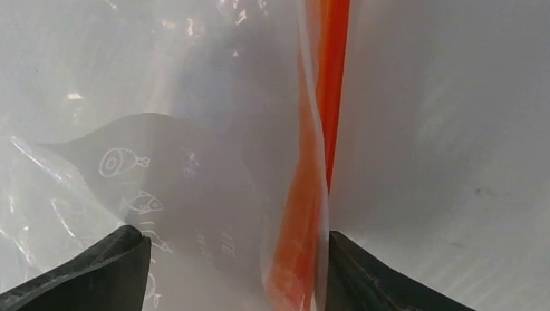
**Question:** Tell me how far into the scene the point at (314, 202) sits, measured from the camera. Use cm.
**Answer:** 15.8 cm

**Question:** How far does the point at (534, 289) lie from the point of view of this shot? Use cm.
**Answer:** 16.0 cm

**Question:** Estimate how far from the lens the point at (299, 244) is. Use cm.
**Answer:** 16.4 cm

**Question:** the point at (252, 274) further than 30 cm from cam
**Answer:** nope

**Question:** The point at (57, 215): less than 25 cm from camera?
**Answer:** yep

